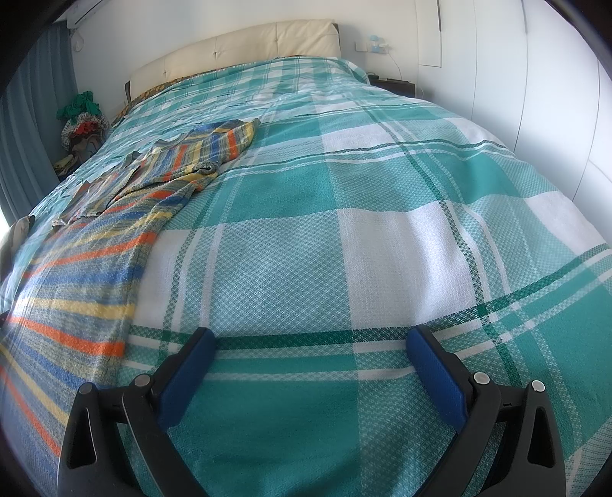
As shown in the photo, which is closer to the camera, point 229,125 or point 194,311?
point 194,311

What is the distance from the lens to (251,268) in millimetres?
116

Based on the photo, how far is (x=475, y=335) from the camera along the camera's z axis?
74 mm

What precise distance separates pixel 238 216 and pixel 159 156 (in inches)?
10.24

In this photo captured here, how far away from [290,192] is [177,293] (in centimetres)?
10.1

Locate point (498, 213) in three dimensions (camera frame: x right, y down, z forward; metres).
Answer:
(0.128, -0.032, 0.118)

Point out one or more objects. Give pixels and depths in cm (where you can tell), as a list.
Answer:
- garment (88, 267)
- cream headboard (244, 50)
- nightstand (394, 86): 111.2 cm
- bedspread (344, 229): 12.8 cm

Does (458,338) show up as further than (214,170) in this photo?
No

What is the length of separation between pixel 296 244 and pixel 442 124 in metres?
0.249

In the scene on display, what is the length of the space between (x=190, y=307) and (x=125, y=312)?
0.048 meters

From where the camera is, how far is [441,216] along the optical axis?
125mm

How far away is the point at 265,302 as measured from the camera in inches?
3.99

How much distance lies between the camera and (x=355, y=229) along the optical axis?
0.417 ft

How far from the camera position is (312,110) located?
333 millimetres

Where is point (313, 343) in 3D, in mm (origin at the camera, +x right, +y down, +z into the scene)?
(2, 31, 86)

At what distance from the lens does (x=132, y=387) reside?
5.0cm

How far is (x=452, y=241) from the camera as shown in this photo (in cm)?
11.0

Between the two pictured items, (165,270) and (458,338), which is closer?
(458,338)
